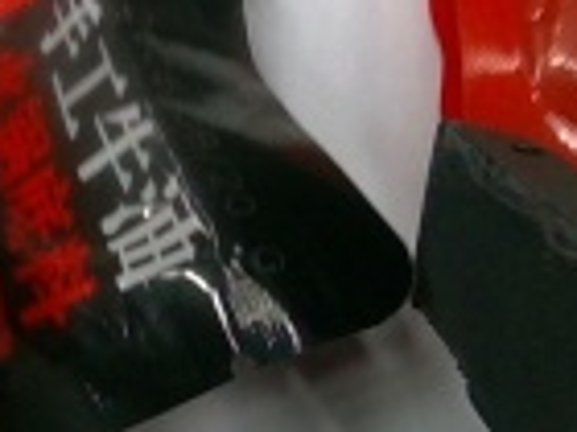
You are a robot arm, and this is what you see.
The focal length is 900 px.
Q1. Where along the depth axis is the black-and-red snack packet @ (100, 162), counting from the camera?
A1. 102 millimetres

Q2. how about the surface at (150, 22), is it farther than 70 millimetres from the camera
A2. Yes

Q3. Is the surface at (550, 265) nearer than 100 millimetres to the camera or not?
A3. Yes

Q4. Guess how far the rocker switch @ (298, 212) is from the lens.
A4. Not in the image

